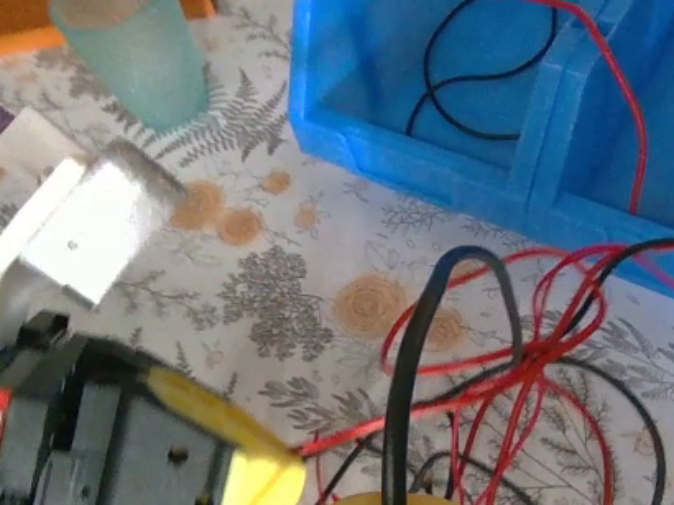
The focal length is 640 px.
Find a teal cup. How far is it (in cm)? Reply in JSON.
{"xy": [115, 12], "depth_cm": 38.2}
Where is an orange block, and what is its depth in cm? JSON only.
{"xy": [13, 22], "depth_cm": 53.9}
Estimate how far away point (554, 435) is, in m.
0.315
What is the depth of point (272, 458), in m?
0.202
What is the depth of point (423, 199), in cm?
37.0
